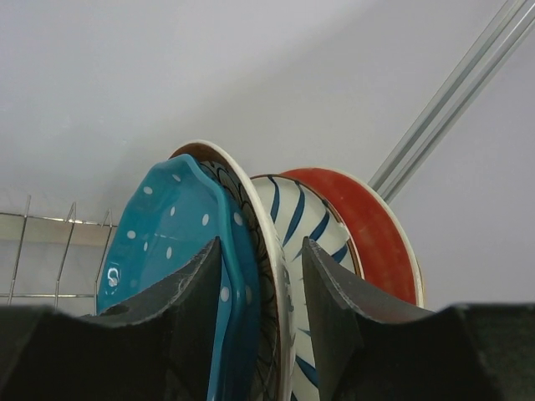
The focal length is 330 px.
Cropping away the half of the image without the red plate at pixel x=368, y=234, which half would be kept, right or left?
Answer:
right
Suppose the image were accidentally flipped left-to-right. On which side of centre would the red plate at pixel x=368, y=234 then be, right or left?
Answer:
left
